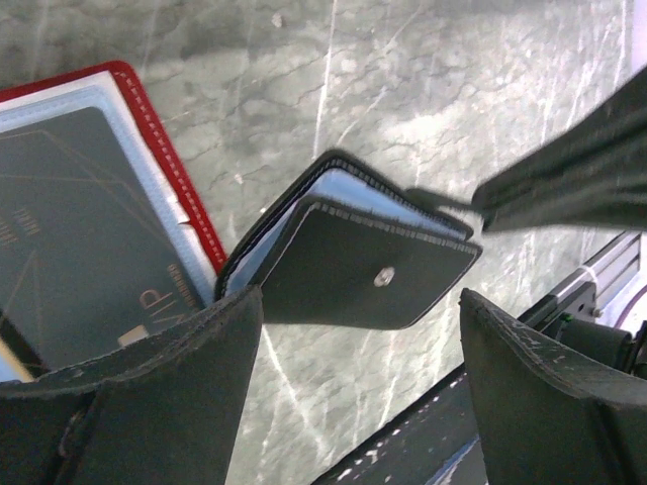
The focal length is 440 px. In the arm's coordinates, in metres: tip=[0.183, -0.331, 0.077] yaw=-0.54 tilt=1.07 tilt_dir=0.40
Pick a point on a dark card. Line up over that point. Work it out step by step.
Dark card: at (62, 202)
Spot straight below the gripper: (303, 283)
Offset right in the image ≈ -0.072 m
Offset up in the image ≈ 0.030 m
Image right, in the arm's axes = (cos(yaw), sin(yaw)) = (cos(-0.54), sin(-0.54)) = (0.858, -0.514)
Image up, in the arm's axes = (-sin(yaw), cos(yaw)) = (0.514, 0.858)
Move = offset right * image right + offset up * image up = -0.072 * (0.858, -0.514) + 0.030 * (0.514, 0.858) = (-0.046, 0.063) m
Target = tip + move = (0.183, -0.331) + (-0.046, 0.063) = (0.137, -0.268) m
Distance to move = sqrt((-0.046)^2 + 0.063^2) = 0.078 m
Lined up before moving (within 0.02 m)? 0.078 >= 0.02, so no
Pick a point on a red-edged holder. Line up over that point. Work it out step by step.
Red-edged holder: at (168, 167)
Spot straight below the gripper: (303, 283)
Offset right in the image ≈ -0.040 m
Offset up in the image ≈ 0.043 m
Image right, in the arm's axes = (cos(yaw), sin(yaw)) = (cos(-0.54), sin(-0.54)) = (0.858, -0.514)
Image up, in the arm's axes = (-sin(yaw), cos(yaw)) = (0.514, 0.858)
Move = offset right * image right + offset up * image up = -0.040 * (0.858, -0.514) + 0.043 * (0.514, 0.858) = (-0.012, 0.057) m
Target = tip + move = (0.183, -0.331) + (-0.012, 0.057) = (0.171, -0.274) m
Distance to move = sqrt((-0.012)^2 + 0.057^2) = 0.058 m
Lined up before moving (within 0.02 m)? 0.058 >= 0.02, so no
